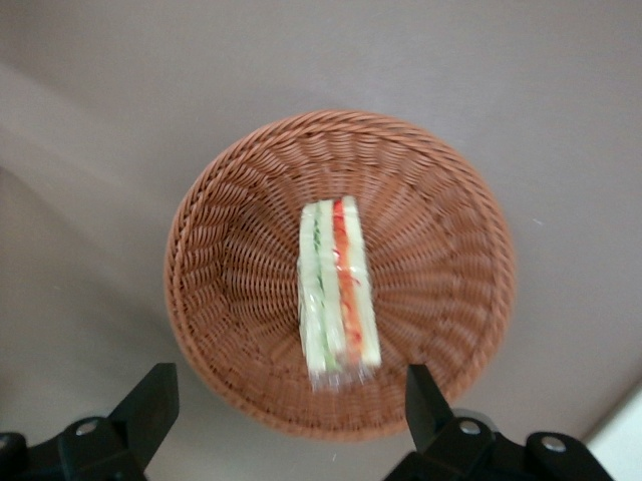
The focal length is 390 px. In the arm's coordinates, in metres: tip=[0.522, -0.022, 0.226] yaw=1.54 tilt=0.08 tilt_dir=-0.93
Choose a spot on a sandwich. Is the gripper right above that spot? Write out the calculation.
Sandwich: pixel (336, 296)
Spot straight below the gripper: (317, 278)
Offset right in the picture ≈ 0.014 m
Offset up in the picture ≈ -0.010 m
Picture right, in the arm's axes = (cos(yaw), sin(yaw)) = (cos(1.54), sin(1.54)) = (0.031, 1.000)
Picture up, in the arm's axes = (-sin(yaw), cos(yaw)) = (-1.000, 0.031)
Move = offset right × picture right + offset up × picture up = 0.014 × (0.031, 1.000) + (-0.010) × (-1.000, 0.031) = (0.010, 0.014) m
New position = tip + move = (0.522, -0.022) + (0.010, 0.014) = (0.532, -0.008) m
Length of the move = √(0.010² + 0.014²) = 0.017 m
Lined up (within 0.02 m)? 0.017 < 0.02, so yes
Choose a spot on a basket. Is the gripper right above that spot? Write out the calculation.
Basket: pixel (241, 251)
Spot straight below the gripper: (317, 278)
Offset right in the picture ≈ -0.078 m
Offset up in the picture ≈ 0.004 m
Picture right, in the arm's axes = (cos(yaw), sin(yaw)) = (cos(1.54), sin(1.54)) = (0.031, 1.000)
Picture up, in the arm's axes = (-sin(yaw), cos(yaw)) = (-1.000, 0.031)
Move = offset right × picture right + offset up × picture up = -0.078 × (0.031, 1.000) + 0.004 × (-1.000, 0.031) = (-0.006, -0.078) m
New position = tip + move = (0.522, -0.022) + (-0.006, -0.078) = (0.516, -0.100) m
Length of the move = √((-0.006)² + (-0.078)²) = 0.078 m
Lined up (within 0.02 m)? 0.078 ≥ 0.02, so no
